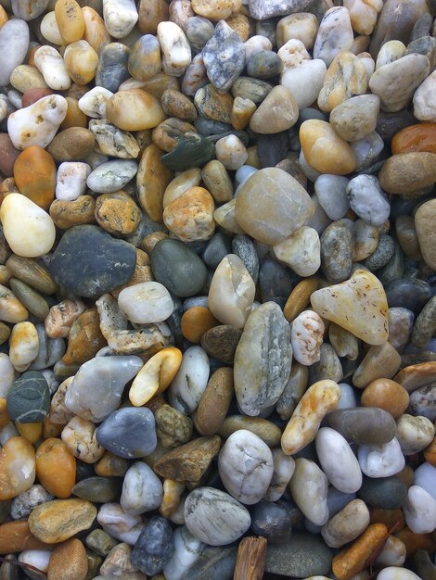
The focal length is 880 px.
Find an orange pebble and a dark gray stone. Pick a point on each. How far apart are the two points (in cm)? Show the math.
Orange pebble: pixel (36, 175), depth ~ 48.7 cm
Dark gray stone: pixel (92, 261), depth ~ 47.1 cm
Gap in the image plane ~ 5.9 cm
Depth gap = 48.7 - 47.1 = 1.6 cm
Total distance = sqrt(gap in the image plane**2 + depth gap**2) = sqrt(5.9**2 + 1.6**2) = 6.1 cm
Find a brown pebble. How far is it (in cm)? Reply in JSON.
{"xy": [386, 397], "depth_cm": 46.1}
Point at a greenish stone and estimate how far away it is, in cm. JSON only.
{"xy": [300, 557], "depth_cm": 45.6}
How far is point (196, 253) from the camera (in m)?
0.485
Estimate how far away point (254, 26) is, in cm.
51.7
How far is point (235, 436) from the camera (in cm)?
45.0
